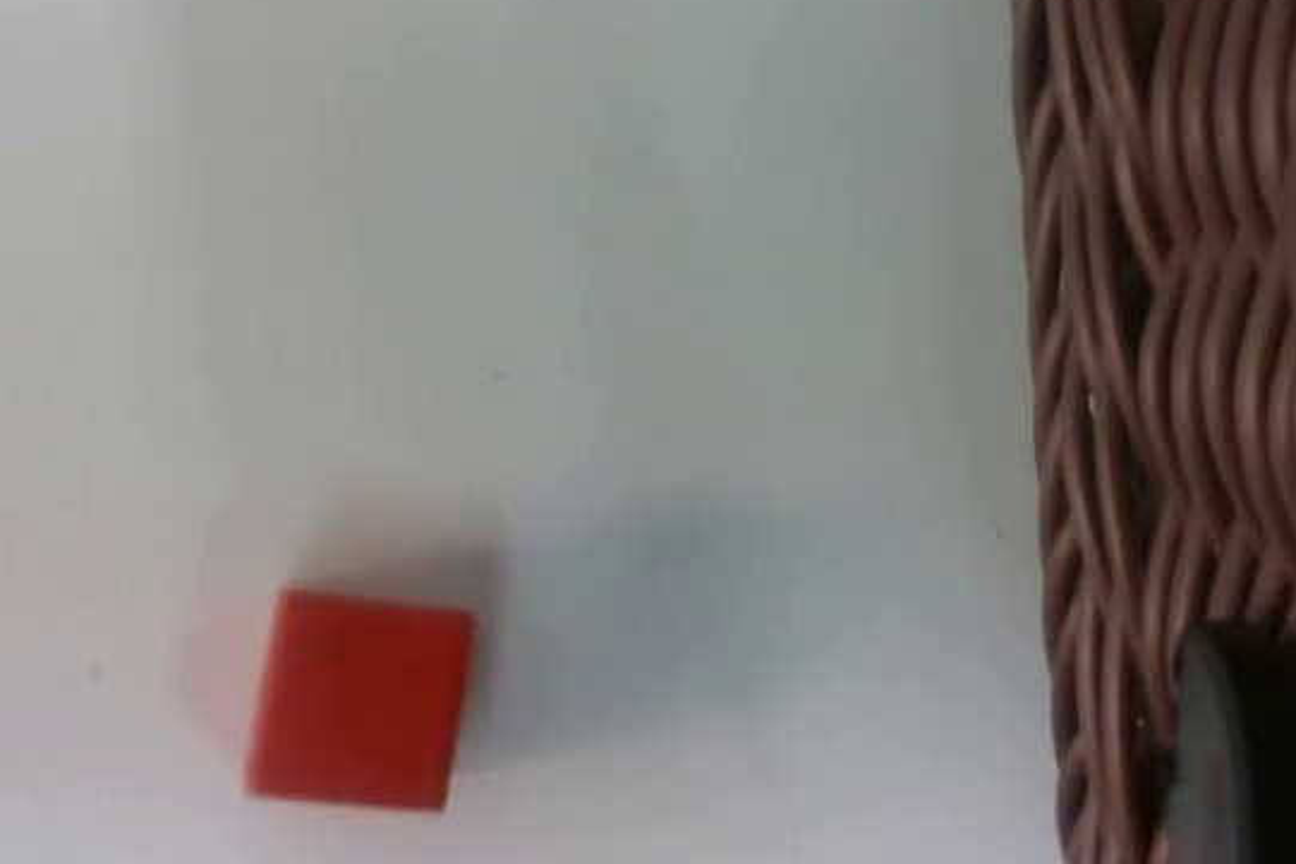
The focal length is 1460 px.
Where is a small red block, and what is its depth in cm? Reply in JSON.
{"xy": [365, 678], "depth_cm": 22.5}
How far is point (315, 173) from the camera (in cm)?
26.3
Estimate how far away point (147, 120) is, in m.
0.254
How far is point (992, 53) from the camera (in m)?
0.321
